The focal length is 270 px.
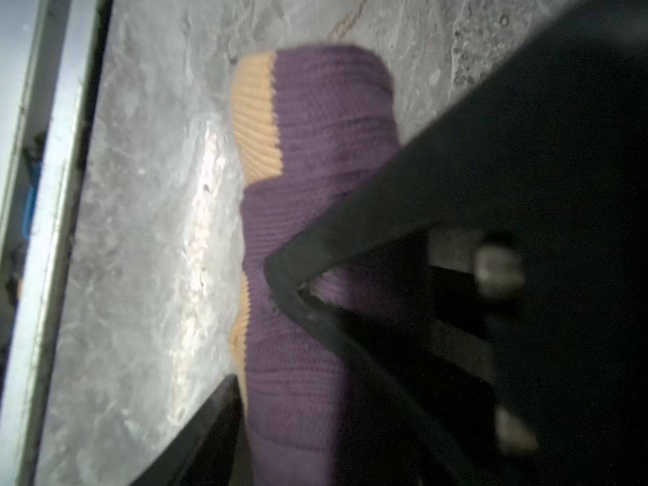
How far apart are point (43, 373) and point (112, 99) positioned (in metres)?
0.093

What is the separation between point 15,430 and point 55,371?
0.020 metres

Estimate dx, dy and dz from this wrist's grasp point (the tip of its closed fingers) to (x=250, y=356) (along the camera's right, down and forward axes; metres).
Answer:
(-0.021, -0.018, -0.016)

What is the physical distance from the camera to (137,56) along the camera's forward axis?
0.102 m

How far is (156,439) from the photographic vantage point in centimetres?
9.6

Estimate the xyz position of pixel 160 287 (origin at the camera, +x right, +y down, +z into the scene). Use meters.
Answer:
(-0.059, 0.015, 0.099)

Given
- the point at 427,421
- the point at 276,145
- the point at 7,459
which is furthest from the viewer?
the point at 7,459

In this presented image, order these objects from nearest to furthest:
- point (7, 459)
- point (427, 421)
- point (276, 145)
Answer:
point (427, 421) → point (276, 145) → point (7, 459)

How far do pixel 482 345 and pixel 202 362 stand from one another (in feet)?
0.347

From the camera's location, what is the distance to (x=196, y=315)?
3.91 inches

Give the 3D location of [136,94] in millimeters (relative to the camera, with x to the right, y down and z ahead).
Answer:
(-70, -52, 101)

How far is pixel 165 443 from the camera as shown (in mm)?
97

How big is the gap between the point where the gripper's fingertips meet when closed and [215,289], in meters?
0.051

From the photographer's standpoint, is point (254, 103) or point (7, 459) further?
point (7, 459)

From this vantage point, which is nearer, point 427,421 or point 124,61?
point 427,421

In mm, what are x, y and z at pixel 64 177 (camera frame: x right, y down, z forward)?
(-92, -22, 97)

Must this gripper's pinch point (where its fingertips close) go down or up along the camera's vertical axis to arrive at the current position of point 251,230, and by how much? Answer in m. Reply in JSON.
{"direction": "up", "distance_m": 0.052}

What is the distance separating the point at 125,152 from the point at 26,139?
3.3cm

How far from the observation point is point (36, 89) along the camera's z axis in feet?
0.318

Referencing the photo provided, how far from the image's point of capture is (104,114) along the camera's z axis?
100mm

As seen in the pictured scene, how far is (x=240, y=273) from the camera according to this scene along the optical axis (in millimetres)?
101

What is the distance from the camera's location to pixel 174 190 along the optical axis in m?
0.101

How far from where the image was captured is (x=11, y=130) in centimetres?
9.5

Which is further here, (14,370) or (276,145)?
(14,370)

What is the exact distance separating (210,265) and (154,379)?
4.1 centimetres

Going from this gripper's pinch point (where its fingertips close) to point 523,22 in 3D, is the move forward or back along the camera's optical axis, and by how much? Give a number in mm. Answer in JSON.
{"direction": "forward", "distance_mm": 22}

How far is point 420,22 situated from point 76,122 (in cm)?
13.9
